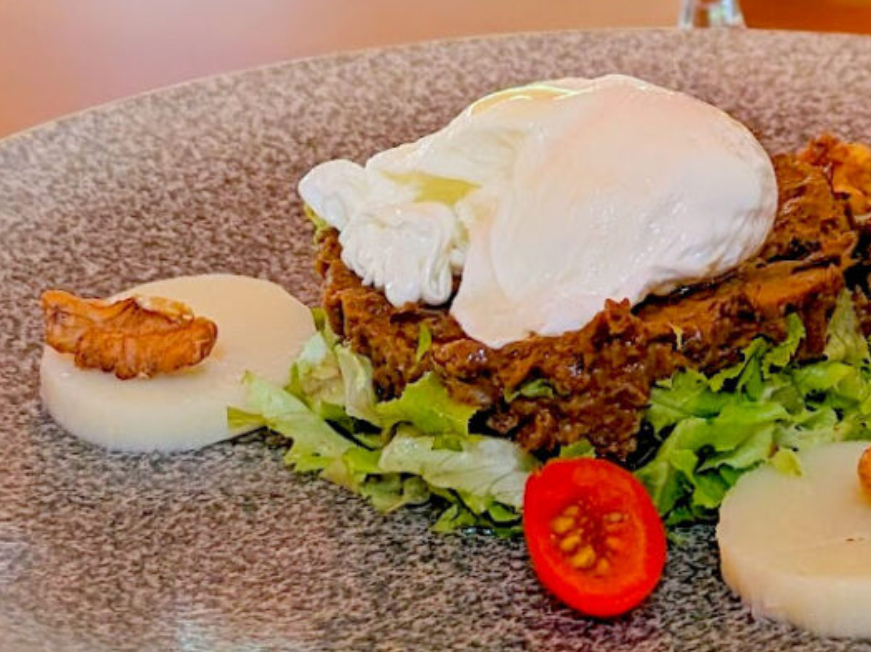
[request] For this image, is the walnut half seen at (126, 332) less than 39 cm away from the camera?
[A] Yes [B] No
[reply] B
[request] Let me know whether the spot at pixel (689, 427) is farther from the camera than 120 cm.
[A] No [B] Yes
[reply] A
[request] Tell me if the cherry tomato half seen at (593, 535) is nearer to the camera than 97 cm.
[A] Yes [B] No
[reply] A
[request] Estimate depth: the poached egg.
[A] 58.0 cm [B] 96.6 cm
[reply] A
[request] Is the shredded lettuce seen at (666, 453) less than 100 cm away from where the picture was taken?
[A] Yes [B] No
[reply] A
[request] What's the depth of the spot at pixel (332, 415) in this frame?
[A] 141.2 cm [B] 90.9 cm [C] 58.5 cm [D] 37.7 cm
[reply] C
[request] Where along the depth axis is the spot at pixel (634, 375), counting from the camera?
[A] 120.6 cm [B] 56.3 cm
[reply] B
